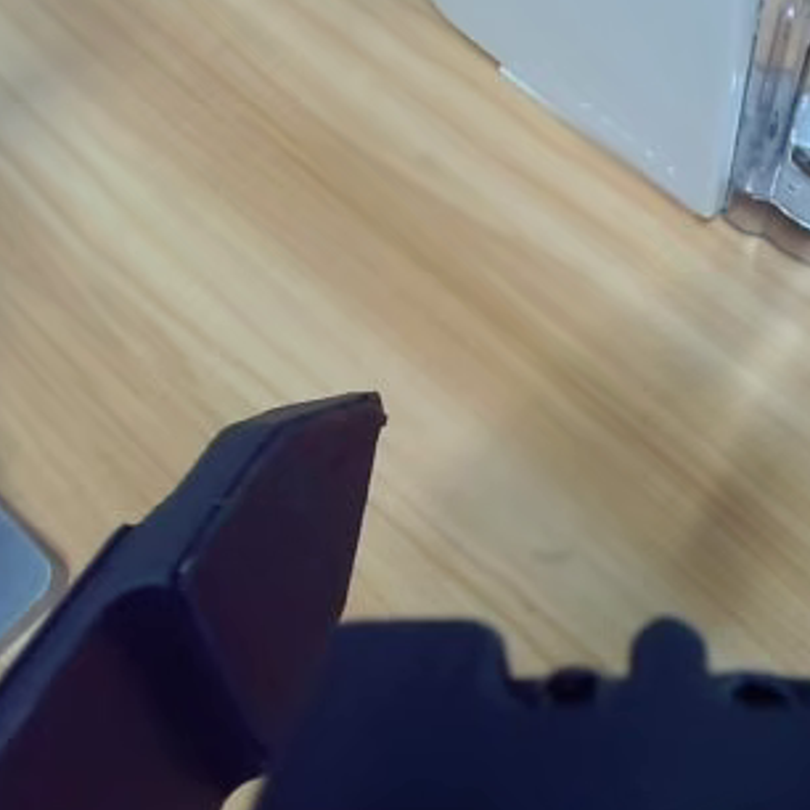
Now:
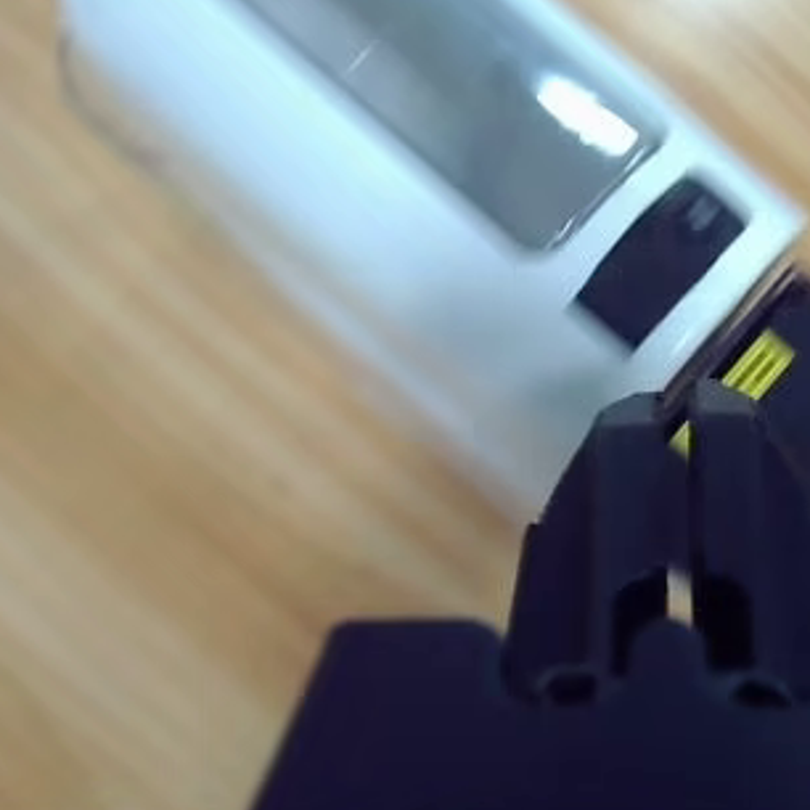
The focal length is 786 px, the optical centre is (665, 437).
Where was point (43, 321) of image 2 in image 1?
[199, 18]
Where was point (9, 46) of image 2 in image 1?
out of view
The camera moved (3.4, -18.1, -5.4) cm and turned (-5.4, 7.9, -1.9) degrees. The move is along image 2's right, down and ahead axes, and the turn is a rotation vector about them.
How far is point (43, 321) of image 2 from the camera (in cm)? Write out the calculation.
In image 1: (199, 18)
Lens distortion: small
Corrected for the turn = (199, 18) rotated by (5.4, -7.9, 1.9) degrees = (20, -153)
Parallax in y = -153 − 321 = -474 px
Pixels from centre = -153 − 437 = -590 px
Depth = (focal length × move down − pixels from centre × move ahead) / parallax = (786 × (-18.1) − (-590) × (-5.4)) / (-474) = (-14226.6 − 3186) / (-474) = -17412.6 / (-474) = 36.7 cm
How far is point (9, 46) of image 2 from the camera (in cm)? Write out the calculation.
In image 1: out of view, so can't triangulate
Estimated depth ≈ 39.0 cm
